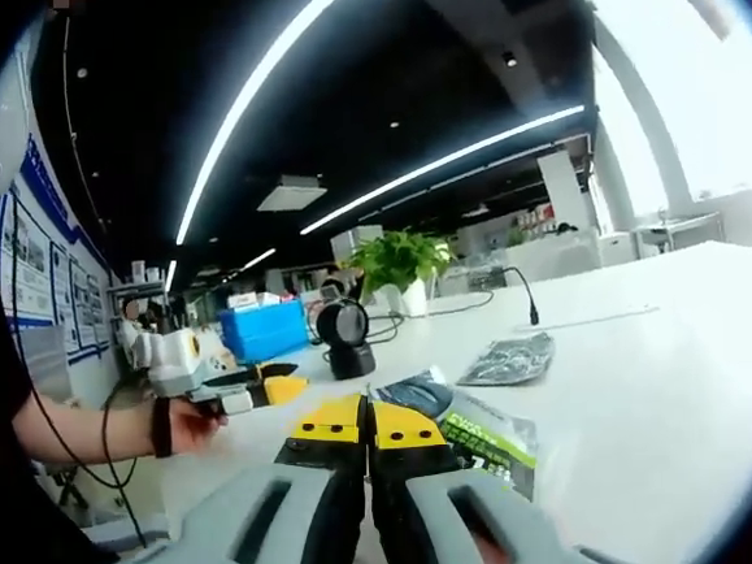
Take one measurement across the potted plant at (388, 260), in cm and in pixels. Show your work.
Real span ≈ 25.8 cm
Edges: (359, 246), (426, 278)
Apparent span = √((426 − 359)² + (278 − 246)²) = 74 px
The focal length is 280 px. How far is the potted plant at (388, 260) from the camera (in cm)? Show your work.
Depth = focal length × real span ÷ apparent span = 280 × 25.8 ÷ 74 = 97.6 cm
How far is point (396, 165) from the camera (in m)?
4.182
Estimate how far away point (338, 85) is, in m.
2.247
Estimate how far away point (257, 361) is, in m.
0.648
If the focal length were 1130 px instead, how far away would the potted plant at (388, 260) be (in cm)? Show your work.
Depth = focal length × real span ÷ apparent span = 1130 × 25.8 ÷ 74 = 394.0 cm
